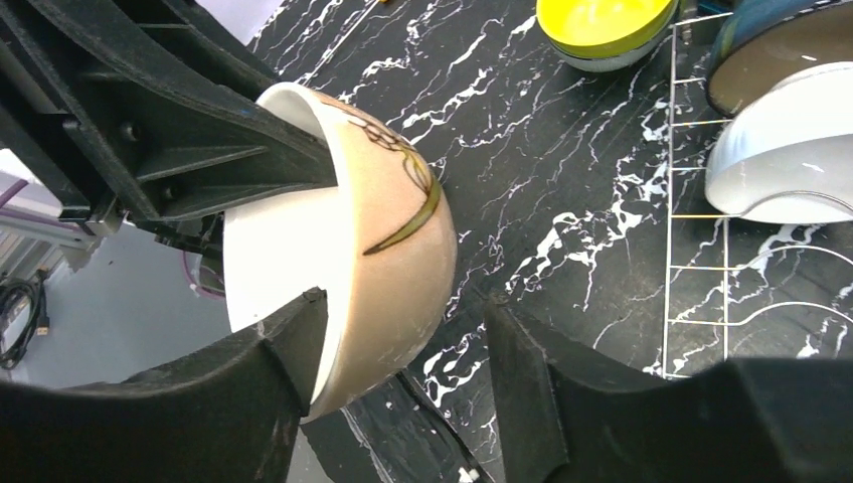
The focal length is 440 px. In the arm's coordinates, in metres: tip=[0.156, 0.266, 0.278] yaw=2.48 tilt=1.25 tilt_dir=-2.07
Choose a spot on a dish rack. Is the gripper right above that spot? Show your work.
Dish rack: at (729, 254)
Going straight down, the gripper lands at: (547, 358)
Offset right in the picture: about 0.149 m
Offset up in the picture: about 0.073 m
Picture right, in the arm's axes = (cos(yaw), sin(yaw)) = (cos(2.48), sin(2.48)) = (-0.789, 0.614)
Picture up, in the arm's axes = (-sin(yaw), cos(yaw)) = (-0.614, -0.789)
Move = offset right * picture right + offset up * picture up = 0.149 * (-0.789, 0.614) + 0.073 * (-0.614, -0.789) = (-0.162, 0.034) m
Target = tip + move = (0.156, 0.266) + (-0.162, 0.034) = (-0.006, 0.300) m
Length of the move = sqrt((-0.162)^2 + 0.034^2) = 0.166 m
Lined up (within 0.02 m)? 0.166 >= 0.02, so no
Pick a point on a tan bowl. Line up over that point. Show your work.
Tan bowl: at (356, 238)
Going straight down, the gripper lands at: (547, 358)
Offset right in the picture: about 0.009 m (as if seen from straight overhead; perspective puts the point's pixel left of the landing spot)
Offset up in the picture: about 0.006 m
Picture right, in the arm's axes = (cos(yaw), sin(yaw)) = (cos(2.48), sin(2.48)) = (-0.789, 0.614)
Picture up, in the arm's axes = (-sin(yaw), cos(yaw)) = (-0.614, -0.789)
Move = offset right * picture right + offset up * picture up = 0.009 * (-0.789, 0.614) + 0.006 * (-0.614, -0.789) = (-0.011, 0.001) m
Target = tip + move = (0.156, 0.266) + (-0.011, 0.001) = (0.145, 0.267) m
Length of the move = sqrt((-0.011)^2 + 0.001^2) = 0.011 m
Lined up before the move (within 0.02 m)? 0.011 < 0.02, so yes
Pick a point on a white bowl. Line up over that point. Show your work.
White bowl: at (798, 188)
Going straight down, the gripper lands at: (547, 358)
Offset right in the picture: about 0.183 m
Offset up in the picture: about 0.096 m
Picture right, in the arm's axes = (cos(yaw), sin(yaw)) = (cos(2.48), sin(2.48)) = (-0.789, 0.614)
Picture up, in the arm's axes = (-sin(yaw), cos(yaw)) = (-0.614, -0.789)
Move = offset right * picture right + offset up * picture up = 0.183 * (-0.789, 0.614) + 0.096 * (-0.614, -0.789) = (-0.203, 0.037) m
Target = tip + move = (0.156, 0.266) + (-0.203, 0.037) = (-0.047, 0.303) m
Length of the move = sqrt((-0.203)^2 + 0.037^2) = 0.206 m
Lined up before the move (within 0.02 m)? 0.206 >= 0.02, so no
